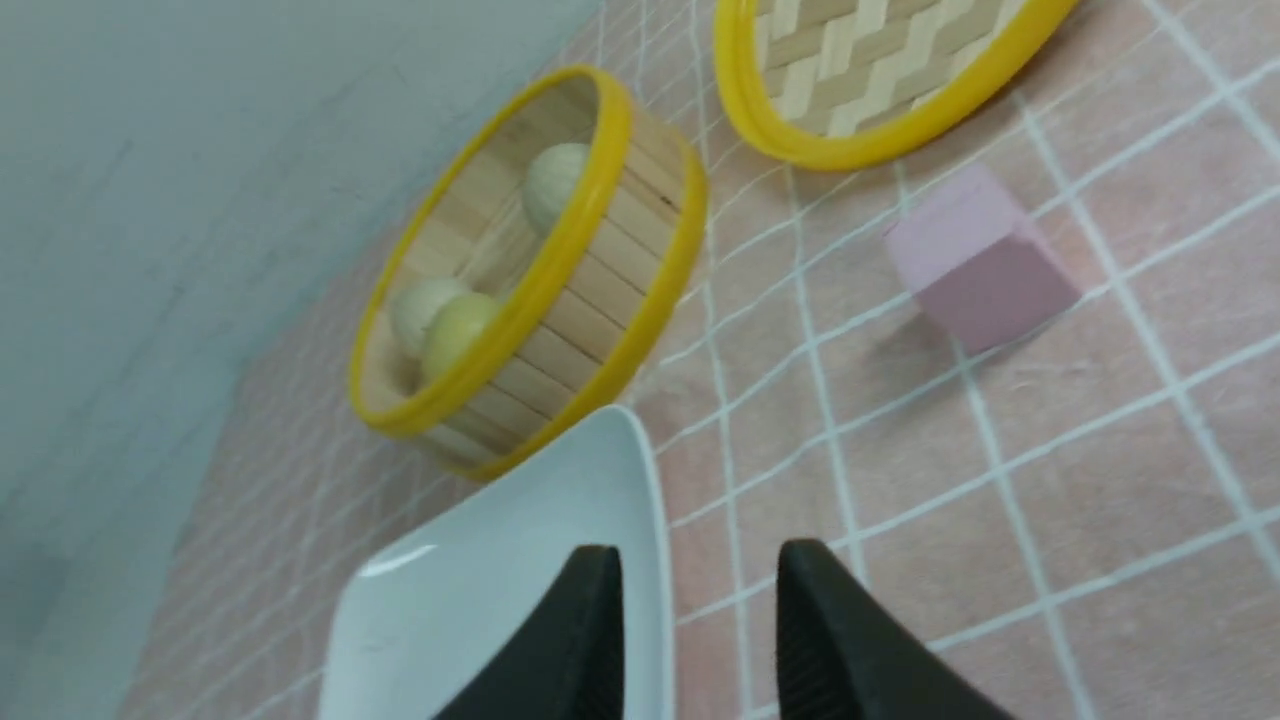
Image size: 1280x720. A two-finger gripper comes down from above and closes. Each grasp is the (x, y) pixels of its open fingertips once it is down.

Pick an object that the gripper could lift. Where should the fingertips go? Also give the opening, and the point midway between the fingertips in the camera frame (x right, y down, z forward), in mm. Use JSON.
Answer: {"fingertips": [[916, 332], [1087, 214]], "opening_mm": 57, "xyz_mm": [99, -29, 267]}

